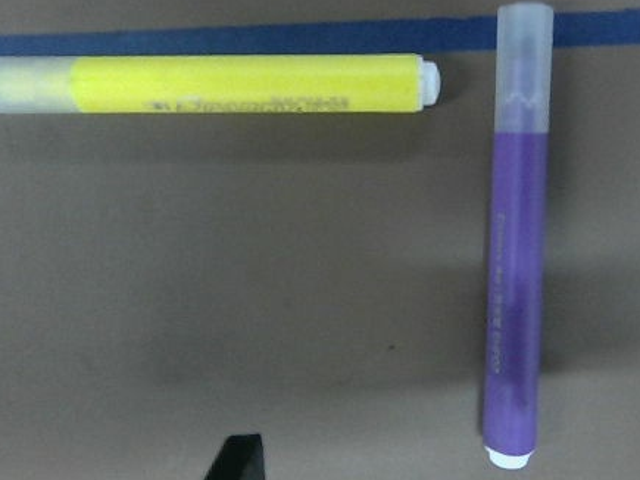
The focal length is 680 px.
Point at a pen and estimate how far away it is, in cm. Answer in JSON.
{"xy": [524, 22], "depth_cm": 18.2}
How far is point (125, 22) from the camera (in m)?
0.190
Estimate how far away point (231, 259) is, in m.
0.197
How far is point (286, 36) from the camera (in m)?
0.192
